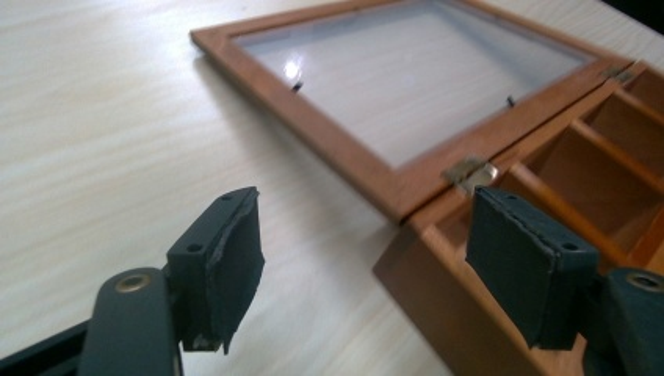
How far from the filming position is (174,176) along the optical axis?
176 mm

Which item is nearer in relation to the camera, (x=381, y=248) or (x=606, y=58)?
(x=381, y=248)

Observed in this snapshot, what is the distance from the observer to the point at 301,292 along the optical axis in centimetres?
15.6

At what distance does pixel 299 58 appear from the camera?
251mm

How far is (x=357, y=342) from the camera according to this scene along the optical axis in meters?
0.148

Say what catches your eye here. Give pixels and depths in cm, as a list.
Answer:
- brass hinge (469, 169): 14.6 cm

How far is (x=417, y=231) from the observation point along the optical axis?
0.405ft

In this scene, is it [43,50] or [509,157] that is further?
[43,50]

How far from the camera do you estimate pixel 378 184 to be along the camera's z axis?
0.139m

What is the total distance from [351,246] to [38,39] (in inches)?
9.22

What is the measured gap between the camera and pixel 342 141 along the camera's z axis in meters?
0.157

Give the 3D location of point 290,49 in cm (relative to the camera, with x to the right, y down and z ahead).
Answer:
(-3.0, -10.4, 25.5)

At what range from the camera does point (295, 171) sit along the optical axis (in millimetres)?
193

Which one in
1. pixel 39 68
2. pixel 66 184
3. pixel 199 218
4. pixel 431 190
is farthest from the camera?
pixel 39 68

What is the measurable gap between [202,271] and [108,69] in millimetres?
204

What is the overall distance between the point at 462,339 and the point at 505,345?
0.026 m

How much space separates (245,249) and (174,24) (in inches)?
9.12

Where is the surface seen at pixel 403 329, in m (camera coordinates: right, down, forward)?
(0.033, 0.065, 0.154)
